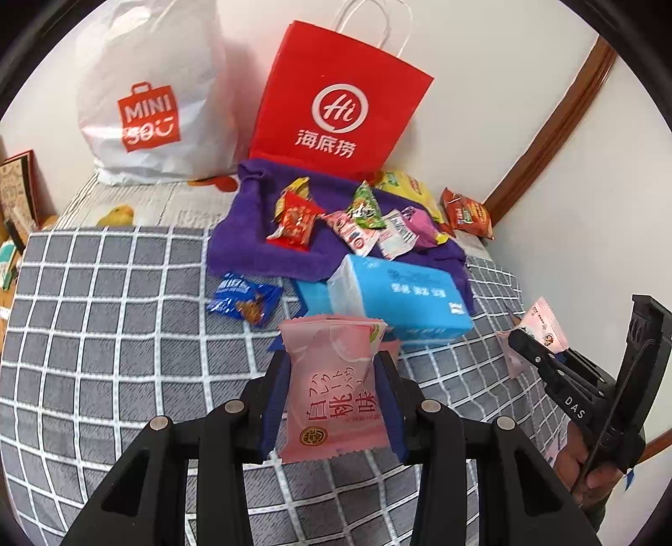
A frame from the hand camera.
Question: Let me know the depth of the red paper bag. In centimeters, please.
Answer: 30.8 centimeters

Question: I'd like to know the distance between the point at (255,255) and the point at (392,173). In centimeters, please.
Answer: 38.3 centimeters

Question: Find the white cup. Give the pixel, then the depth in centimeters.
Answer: no white cup visible

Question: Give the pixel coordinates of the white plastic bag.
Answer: (147,114)

